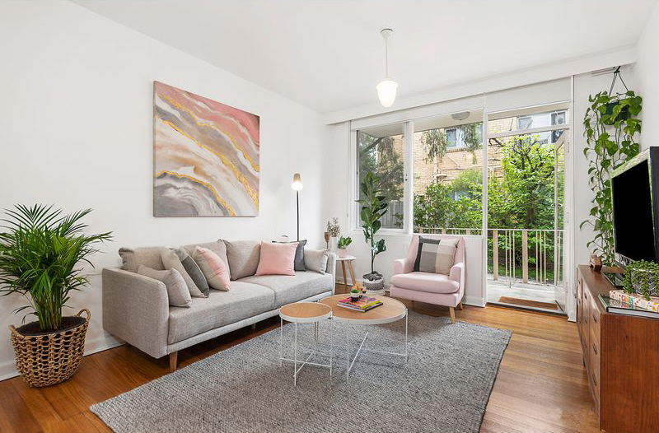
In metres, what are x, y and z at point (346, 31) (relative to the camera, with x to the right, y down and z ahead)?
(0.15, -1.65, 2.89)

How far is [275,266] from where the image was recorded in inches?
142

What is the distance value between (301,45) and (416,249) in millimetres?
2659

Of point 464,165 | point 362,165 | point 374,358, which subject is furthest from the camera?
point 362,165

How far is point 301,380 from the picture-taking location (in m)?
2.20

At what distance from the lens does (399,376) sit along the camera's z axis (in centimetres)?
225

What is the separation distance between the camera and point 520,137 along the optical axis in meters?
5.71

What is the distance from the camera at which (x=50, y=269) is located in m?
2.07

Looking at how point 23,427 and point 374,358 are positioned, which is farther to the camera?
point 374,358

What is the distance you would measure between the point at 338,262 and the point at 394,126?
230 centimetres

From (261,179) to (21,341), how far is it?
8.99 ft

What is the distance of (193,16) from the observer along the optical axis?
8.82ft

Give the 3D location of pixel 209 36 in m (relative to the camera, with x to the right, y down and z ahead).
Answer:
(-1.11, -1.67, 3.00)

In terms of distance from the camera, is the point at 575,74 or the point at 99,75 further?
the point at 575,74

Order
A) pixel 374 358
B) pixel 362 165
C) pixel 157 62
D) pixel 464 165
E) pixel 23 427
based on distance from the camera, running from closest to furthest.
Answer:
pixel 23 427, pixel 374 358, pixel 157 62, pixel 464 165, pixel 362 165

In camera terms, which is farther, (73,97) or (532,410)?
(73,97)

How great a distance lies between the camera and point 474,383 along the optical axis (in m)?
2.18

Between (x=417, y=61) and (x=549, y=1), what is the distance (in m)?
1.22

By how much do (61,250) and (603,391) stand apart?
3207 mm

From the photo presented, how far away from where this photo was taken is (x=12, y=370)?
2.24 m

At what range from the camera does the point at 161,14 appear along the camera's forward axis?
267 cm

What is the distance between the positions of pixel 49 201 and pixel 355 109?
12.8 feet

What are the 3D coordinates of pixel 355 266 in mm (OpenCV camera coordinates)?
(416, 799, 5191)
